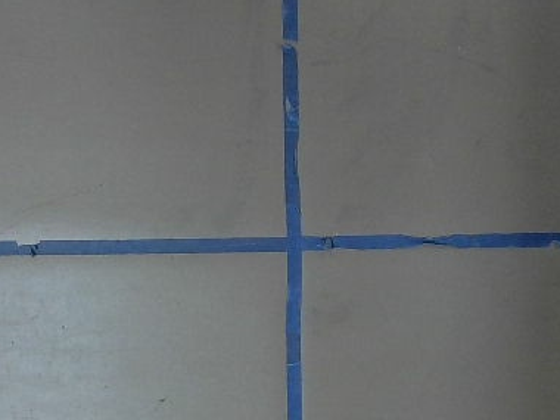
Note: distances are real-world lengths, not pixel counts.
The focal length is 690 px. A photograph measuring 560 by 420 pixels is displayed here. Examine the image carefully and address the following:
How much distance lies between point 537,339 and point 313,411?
0.535 feet

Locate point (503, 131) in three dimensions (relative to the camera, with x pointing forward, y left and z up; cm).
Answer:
(46.8, -14.9, 5.2)

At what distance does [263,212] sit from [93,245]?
11.9 centimetres

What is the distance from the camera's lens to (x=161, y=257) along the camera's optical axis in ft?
1.538

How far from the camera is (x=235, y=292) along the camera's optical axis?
1.544ft

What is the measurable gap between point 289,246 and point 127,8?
0.191m

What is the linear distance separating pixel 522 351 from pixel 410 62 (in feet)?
0.695

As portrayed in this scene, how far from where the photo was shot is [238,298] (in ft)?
1.544

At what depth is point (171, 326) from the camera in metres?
0.471

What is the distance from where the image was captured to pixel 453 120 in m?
0.467

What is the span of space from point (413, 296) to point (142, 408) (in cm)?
20.6

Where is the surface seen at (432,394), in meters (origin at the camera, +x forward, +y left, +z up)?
(0.475, -0.107, -0.129)

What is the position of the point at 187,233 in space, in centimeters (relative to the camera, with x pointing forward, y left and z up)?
(46.8, 6.3, -1.6)

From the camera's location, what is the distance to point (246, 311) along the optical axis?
1.545ft

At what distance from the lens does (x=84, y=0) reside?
46.1 cm

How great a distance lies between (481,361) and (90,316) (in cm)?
27.4

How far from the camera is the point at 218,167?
18.38 inches

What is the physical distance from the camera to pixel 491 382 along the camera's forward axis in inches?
18.70
